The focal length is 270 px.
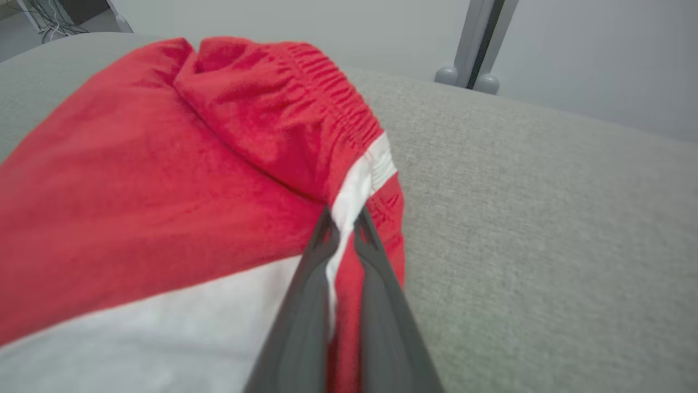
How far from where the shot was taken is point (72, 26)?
4.259ft

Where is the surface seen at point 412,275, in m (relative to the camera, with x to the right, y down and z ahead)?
(0.029, 0.036, 0.118)

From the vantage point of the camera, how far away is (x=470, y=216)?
0.138 m

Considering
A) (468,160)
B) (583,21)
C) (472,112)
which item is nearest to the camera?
(468,160)

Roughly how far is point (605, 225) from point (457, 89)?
0.537 ft

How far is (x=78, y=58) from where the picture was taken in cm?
30.6

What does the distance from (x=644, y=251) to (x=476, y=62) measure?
445mm

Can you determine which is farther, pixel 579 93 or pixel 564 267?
pixel 579 93

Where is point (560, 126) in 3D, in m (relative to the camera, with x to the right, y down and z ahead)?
(0.163, -0.051, 0.200)

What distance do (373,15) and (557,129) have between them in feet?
1.341

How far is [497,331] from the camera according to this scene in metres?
0.103

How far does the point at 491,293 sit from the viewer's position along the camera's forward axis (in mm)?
112

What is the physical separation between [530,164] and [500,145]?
2.2 cm

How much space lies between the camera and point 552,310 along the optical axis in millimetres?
107

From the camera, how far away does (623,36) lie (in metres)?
0.349

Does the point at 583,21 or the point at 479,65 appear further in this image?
the point at 479,65

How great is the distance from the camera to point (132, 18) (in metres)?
0.774
